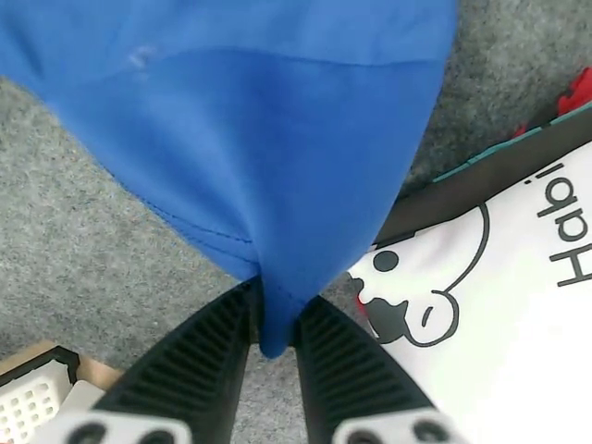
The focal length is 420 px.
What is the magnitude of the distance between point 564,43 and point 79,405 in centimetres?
33.8

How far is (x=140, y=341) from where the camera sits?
26.0cm

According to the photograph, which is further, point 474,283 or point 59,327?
point 59,327

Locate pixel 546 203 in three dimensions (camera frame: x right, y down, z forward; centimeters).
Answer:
(10.9, -0.7, 18.1)

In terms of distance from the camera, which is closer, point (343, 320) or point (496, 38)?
point (343, 320)

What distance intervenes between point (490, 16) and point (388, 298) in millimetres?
144

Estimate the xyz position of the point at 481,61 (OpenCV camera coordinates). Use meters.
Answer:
(0.094, -0.079, 0.210)

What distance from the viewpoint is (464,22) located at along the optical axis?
0.203m

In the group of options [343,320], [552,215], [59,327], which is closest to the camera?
[343,320]

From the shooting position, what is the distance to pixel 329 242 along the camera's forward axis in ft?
0.450

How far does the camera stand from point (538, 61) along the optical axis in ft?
0.691

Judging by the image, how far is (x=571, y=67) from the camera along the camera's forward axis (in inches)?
8.34

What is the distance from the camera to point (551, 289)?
0.190 meters

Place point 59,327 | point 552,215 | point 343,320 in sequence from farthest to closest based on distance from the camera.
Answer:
1. point 59,327
2. point 552,215
3. point 343,320

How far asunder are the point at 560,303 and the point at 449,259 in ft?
0.181

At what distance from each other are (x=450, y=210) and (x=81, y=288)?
20.7cm

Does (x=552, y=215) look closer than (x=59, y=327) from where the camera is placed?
Yes

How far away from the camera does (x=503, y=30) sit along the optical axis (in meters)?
0.205

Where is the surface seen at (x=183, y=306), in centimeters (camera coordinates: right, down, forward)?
(-6.6, 5.3, 25.4)

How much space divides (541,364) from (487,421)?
37mm

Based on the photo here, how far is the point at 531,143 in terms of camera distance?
189 mm

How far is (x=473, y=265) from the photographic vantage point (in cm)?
18.8

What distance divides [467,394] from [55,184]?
0.230 meters
